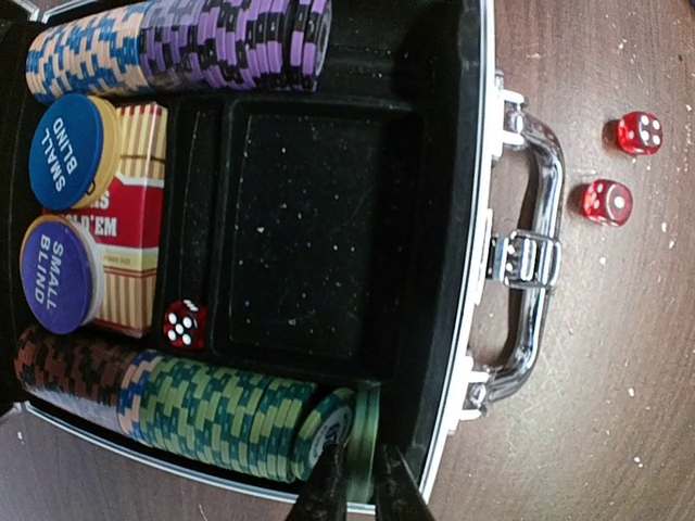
How much approach distance remains between the fingertips and the red die @ (641, 132), in inches?
2.6 in along the approach axis.
How much approach distance remains between the fingertips and the dice @ (185, 319), in inches?
1.8 in along the approach axis.
what's the in-plane offset to the dice @ (185, 319) from the tool tip's line
(in inches)
Needs 2.7 in to the left and 0.6 in up to point at the dice @ (185, 319).
Give the horizontal offset in the image from the fingertips to the red die @ (641, 132). (in inches)
4.6 in to the right, more or less.
